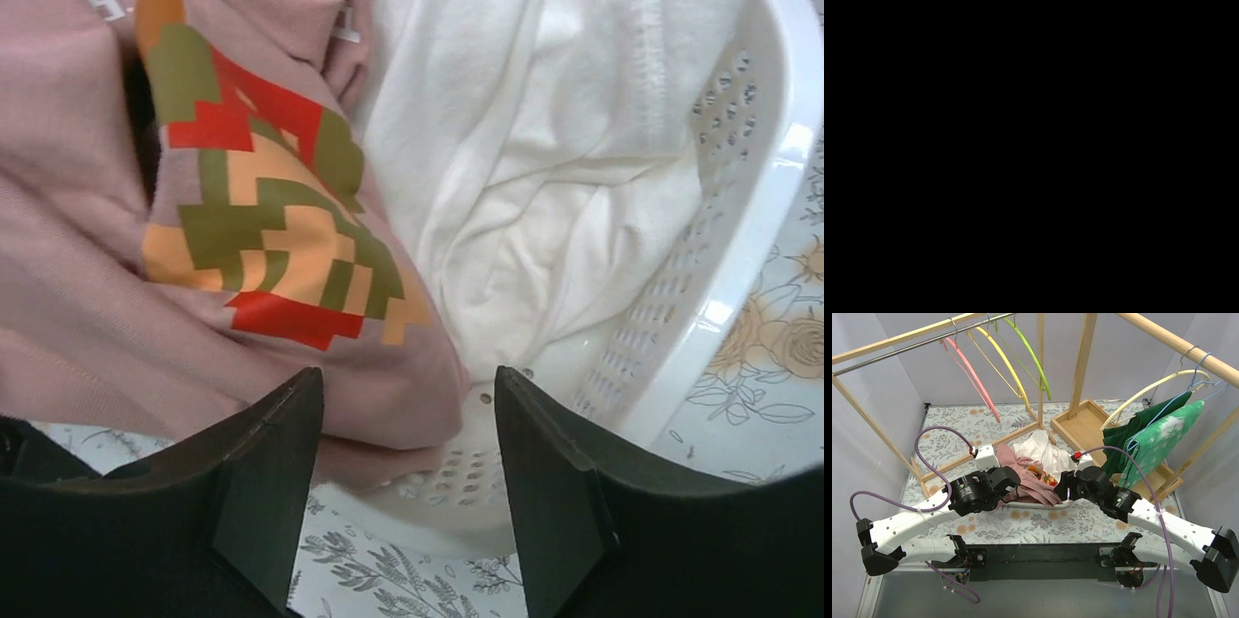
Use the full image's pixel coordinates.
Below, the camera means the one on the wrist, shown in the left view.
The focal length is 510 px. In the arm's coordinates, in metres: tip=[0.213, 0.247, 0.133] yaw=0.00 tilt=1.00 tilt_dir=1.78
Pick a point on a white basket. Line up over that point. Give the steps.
White basket: pixel (721, 258)
Where the gripper would land: (421, 378)
Gap right in the picture: about 0.092 m
Gap up in the picture: about 0.037 m
Picture right, in the arm's axes = (cos(yaw), sin(yaw)) = (cos(0.00), sin(0.00)) = (1.000, 0.000)
Picture up, in the arm's axes = (-sin(yaw), cos(yaw)) = (0.000, 1.000)
Move = gap right * picture right + gap up * picture up = 0.092 * (1.000, 0.000) + 0.037 * (0.000, 1.000) = (0.092, 0.037) m
Target = tip + move = (0.213, 0.247) + (0.092, 0.037) = (0.305, 0.284) m
Distance to move = sqrt(0.092^2 + 0.037^2) = 0.099 m
Already lined up (within 0.02 m)? 0.099 >= 0.02, so no
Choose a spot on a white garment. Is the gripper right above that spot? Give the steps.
White garment: pixel (540, 194)
Where the gripper would land: (421, 378)
Gap right in the picture: about 0.034 m
Gap up in the picture: about 0.082 m
Picture right, in the arm's axes = (cos(yaw), sin(yaw)) = (cos(0.00), sin(0.00)) = (1.000, 0.000)
Picture up, in the arm's axes = (-sin(yaw), cos(yaw)) = (0.000, 1.000)
Move = gap right * picture right + gap up * picture up = 0.034 * (1.000, 0.000) + 0.082 * (0.000, 1.000) = (0.034, 0.082) m
Target = tip + move = (0.213, 0.247) + (0.034, 0.082) = (0.247, 0.329) m
Distance to move = sqrt(0.034^2 + 0.082^2) = 0.089 m
Lined up (within 0.02 m)? 0.089 >= 0.02, so no
